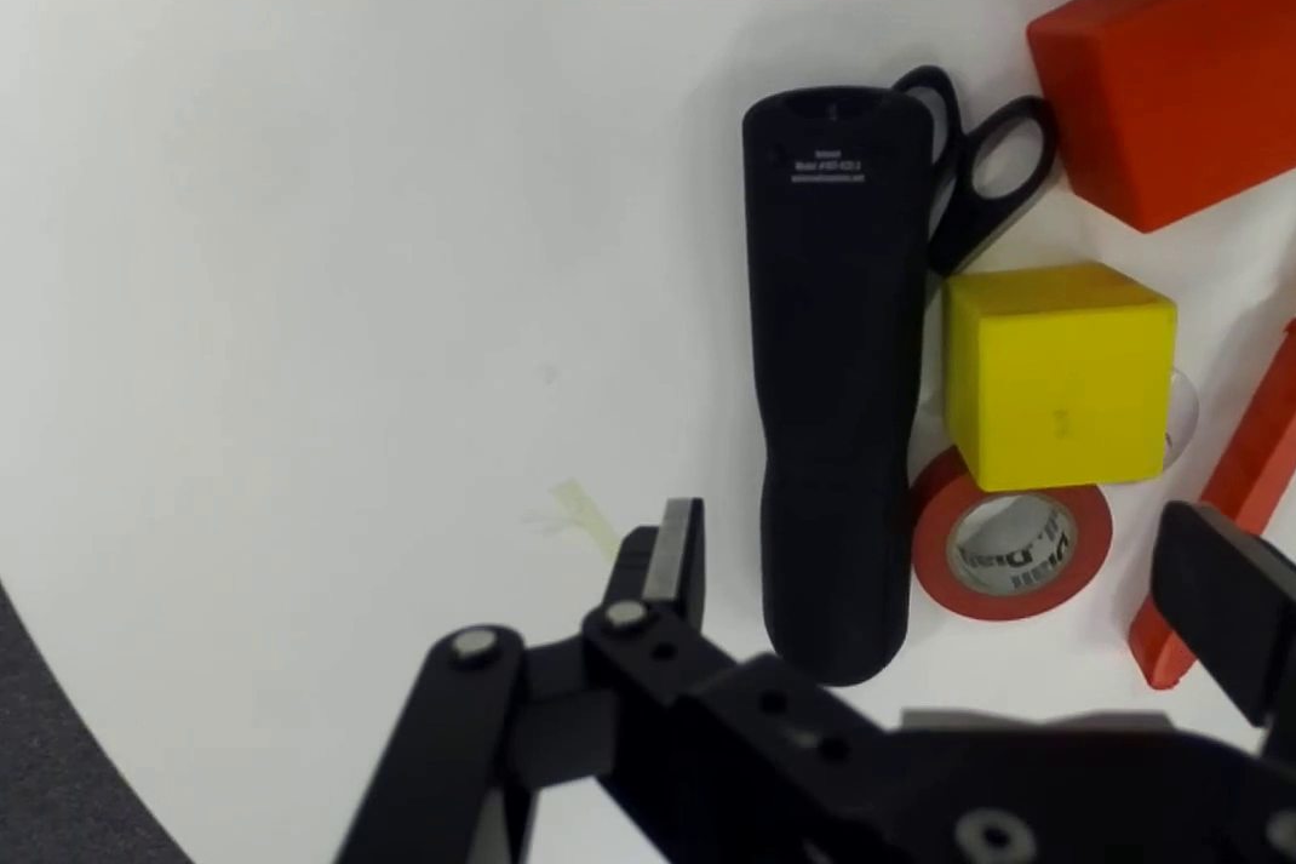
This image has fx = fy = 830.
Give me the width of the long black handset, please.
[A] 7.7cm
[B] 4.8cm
B

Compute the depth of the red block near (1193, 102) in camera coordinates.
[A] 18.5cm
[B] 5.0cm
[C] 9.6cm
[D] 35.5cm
A

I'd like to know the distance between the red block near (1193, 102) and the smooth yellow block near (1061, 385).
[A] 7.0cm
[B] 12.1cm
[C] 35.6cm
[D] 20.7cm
A

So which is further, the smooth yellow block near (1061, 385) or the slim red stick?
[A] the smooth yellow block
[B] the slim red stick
B

